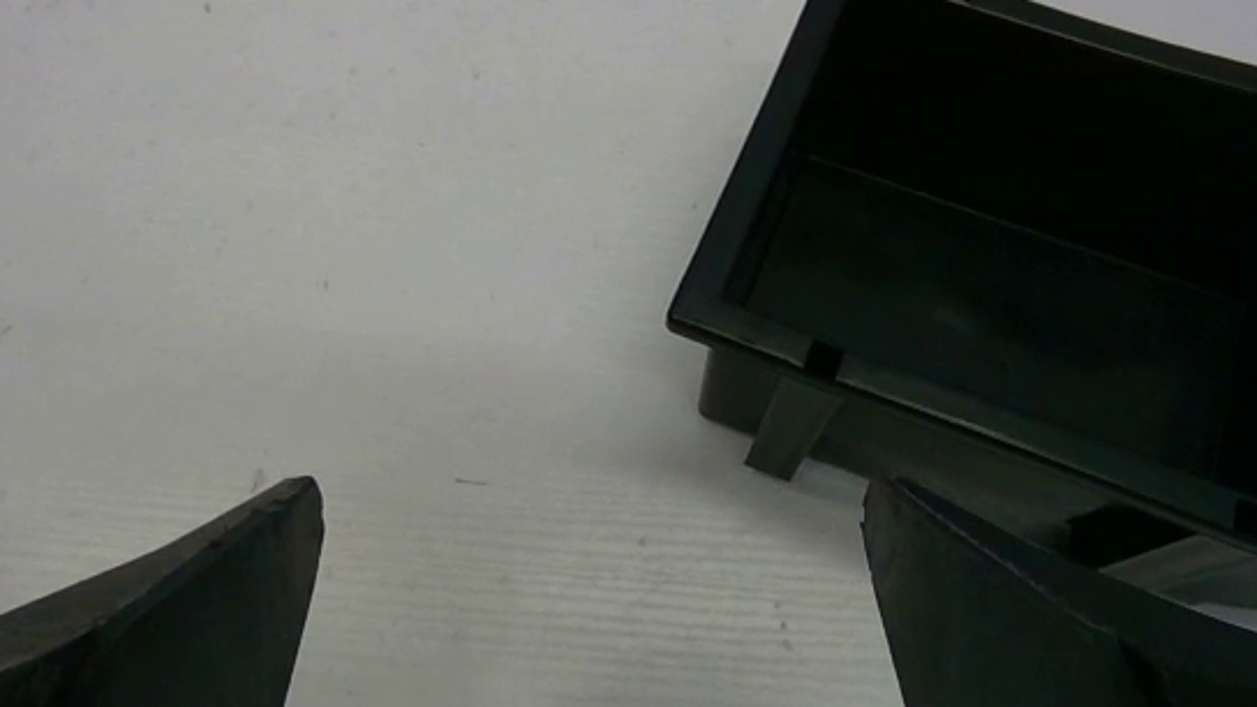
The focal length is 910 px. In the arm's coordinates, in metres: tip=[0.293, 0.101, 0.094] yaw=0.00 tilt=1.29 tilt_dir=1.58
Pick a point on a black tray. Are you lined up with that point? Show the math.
Black tray: at (1003, 266)
Spot straight below the gripper: (614, 592)
Gap right in the image ≈ 0.121 m
Gap up in the image ≈ 0.099 m
Image right, in the arm's axes = (cos(yaw), sin(yaw)) = (cos(0.00), sin(0.00)) = (1.000, 0.000)
Image up, in the arm's axes = (-sin(yaw), cos(yaw)) = (0.000, 1.000)
Move = gap right × image right + gap up × image up = 0.121 × (1.000, 0.000) + 0.099 × (0.000, 1.000) = (0.121, 0.099) m
Target = tip + move = (0.293, 0.101) + (0.121, 0.099) = (0.414, 0.200) m
Distance to move = √(0.121² + 0.099²) = 0.156 m
Lined up (within 0.02 m)? 0.156 ≥ 0.02, so no
